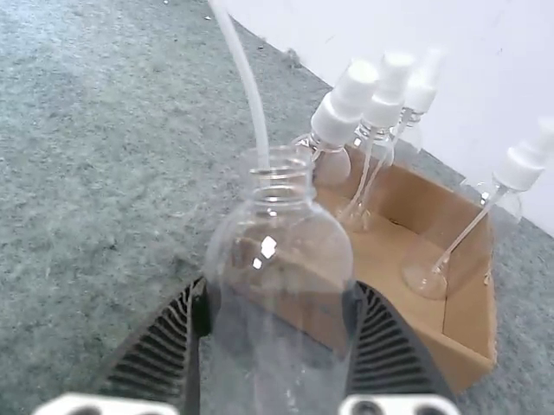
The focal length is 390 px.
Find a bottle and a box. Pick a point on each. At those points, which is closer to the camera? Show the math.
Bottle: at (280, 267), depth ≈ 11.4 cm
Box: at (456, 328), depth ≈ 25.9 cm
Compare the depths: 11.4 < 25.9
Closer to the camera: bottle
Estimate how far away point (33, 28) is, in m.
0.399
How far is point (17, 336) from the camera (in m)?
0.195
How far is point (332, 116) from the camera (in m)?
0.189
